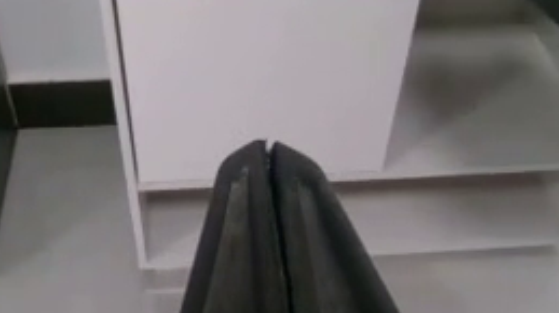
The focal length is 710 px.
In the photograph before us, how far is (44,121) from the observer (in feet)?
3.392

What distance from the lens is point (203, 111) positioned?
0.714 meters

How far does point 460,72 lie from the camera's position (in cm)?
94.7

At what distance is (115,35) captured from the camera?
636 millimetres

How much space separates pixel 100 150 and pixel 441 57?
1.634 feet

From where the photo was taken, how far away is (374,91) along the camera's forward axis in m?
0.729

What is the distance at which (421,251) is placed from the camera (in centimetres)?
93.2

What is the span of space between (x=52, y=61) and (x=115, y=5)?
1.392 ft

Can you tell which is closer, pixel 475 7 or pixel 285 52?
pixel 285 52

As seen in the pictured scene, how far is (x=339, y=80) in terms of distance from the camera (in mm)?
713

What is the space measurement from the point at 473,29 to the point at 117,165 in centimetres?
53.4

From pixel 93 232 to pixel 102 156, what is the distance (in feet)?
0.449

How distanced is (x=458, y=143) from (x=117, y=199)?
0.458m

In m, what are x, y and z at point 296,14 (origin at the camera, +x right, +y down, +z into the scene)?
(0.011, -0.130, 0.654)

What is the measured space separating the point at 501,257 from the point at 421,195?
13.2 centimetres

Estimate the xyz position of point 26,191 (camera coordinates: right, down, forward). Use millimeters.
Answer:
(-362, 49, 955)

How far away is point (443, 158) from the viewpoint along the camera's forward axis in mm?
854

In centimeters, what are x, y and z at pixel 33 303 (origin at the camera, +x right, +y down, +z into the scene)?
(-31.2, 18.4, 83.7)

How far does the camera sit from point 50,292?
848 millimetres

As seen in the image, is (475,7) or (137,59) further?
(475,7)
